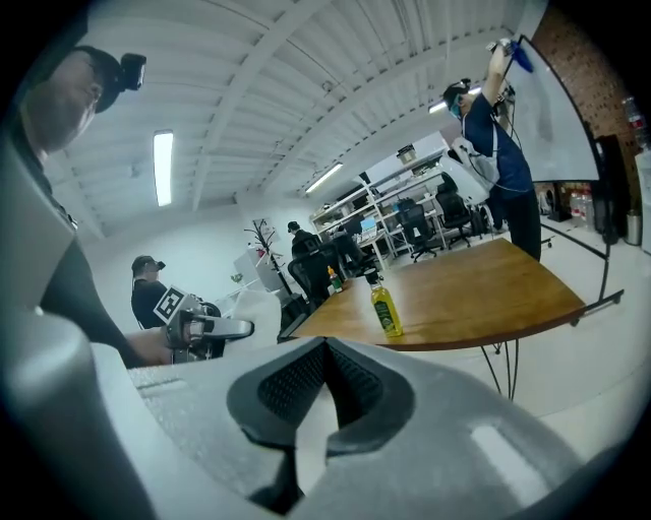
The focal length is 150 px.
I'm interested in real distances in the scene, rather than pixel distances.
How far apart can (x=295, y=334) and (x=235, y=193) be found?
347.7 centimetres

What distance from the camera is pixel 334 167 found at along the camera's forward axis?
3126mm

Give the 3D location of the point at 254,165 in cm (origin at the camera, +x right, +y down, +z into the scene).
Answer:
(-134.6, -177.8, 244.7)

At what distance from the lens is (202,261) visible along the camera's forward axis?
2214mm

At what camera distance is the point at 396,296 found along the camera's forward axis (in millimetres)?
598

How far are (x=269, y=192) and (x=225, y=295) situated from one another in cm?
271.7

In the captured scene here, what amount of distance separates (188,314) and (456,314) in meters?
0.59

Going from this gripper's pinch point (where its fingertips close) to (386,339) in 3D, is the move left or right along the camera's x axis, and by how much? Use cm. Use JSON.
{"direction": "right", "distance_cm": 17.6}

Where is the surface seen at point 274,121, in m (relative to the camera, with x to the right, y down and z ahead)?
(-0.753, -1.982, 1.683)

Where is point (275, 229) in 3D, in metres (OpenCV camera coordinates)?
(-1.190, -0.716, 3.390)

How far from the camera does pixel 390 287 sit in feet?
2.27

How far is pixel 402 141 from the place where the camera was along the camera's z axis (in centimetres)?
306.9

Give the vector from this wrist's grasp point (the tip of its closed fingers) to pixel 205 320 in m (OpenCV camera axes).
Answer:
(-0.182, 0.041, 0.088)

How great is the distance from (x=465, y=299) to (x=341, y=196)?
518.4cm

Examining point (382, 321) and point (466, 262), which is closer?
point (382, 321)

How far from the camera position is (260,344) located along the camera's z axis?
192mm

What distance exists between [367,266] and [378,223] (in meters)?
1.30

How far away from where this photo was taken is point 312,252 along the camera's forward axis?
1.30 meters

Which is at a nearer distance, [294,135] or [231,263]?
[294,135]

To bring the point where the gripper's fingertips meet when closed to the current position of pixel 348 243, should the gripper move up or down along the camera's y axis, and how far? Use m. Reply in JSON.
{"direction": "up", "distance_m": 0.366}

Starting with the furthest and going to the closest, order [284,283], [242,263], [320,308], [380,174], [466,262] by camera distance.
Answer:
[380,174], [242,263], [284,283], [320,308], [466,262]

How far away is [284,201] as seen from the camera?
3.96 metres

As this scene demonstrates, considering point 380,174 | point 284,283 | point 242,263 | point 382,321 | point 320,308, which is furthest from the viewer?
point 380,174

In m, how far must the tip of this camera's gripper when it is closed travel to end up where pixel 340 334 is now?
0.48

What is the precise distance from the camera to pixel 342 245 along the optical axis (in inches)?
112.93

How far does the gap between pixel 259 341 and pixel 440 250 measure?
127.78 inches
